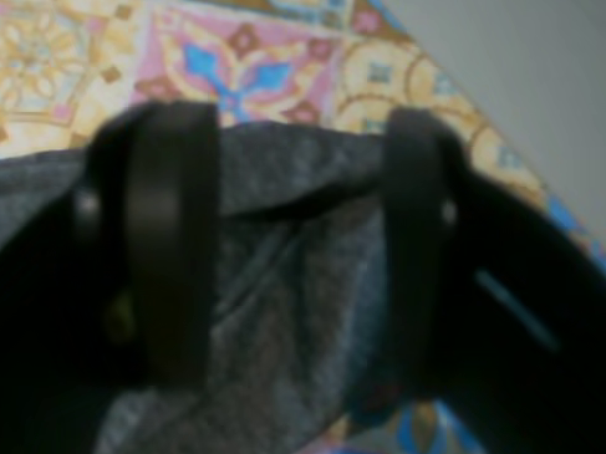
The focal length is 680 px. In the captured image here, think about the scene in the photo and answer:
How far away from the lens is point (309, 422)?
0.796 ft

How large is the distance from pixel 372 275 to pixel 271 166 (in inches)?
2.24

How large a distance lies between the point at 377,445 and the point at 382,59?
16.2 cm

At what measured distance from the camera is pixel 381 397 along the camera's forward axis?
24.7 cm

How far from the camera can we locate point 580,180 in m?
0.28

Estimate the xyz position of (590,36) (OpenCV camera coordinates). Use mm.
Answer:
(131, -87, 310)

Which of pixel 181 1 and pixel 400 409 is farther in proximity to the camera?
pixel 181 1

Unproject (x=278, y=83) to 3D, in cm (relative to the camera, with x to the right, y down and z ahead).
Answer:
(-1.1, -6.2, 29.2)

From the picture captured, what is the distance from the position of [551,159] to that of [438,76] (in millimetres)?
60

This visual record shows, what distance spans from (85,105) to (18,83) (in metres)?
0.03

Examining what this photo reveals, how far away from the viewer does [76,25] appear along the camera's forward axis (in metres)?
0.30

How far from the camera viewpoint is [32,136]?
276 mm

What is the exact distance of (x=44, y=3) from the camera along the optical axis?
0.30 m

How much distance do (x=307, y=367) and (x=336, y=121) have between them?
4.08 inches

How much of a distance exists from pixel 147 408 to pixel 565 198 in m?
0.18

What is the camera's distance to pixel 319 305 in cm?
25.5

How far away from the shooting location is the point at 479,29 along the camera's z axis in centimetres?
30.8

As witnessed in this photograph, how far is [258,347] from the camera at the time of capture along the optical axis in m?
0.25

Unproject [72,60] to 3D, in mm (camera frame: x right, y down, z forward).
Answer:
(-100, -73, 291)
